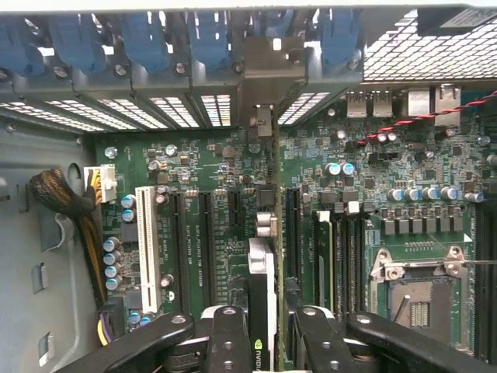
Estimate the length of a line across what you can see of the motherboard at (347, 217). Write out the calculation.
Physical size ≈ 26.5 cm
Opposite edges: (116, 202), (475, 226)
Size in the image = sqrt((475 - 116)^2 + (226 - 202)^2) = 360 px
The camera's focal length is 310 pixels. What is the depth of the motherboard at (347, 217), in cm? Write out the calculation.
Depth = focal length * physical size / size in the image = 310 * 26.5 / 360 = 22.8 cm
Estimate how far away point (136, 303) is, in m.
0.215
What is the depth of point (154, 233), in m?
0.211
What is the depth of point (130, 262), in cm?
21.7
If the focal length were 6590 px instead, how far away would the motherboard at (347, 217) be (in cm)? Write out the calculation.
Depth = focal length * physical size / size in the image = 6590 * 26.5 / 360 = 485.1 cm
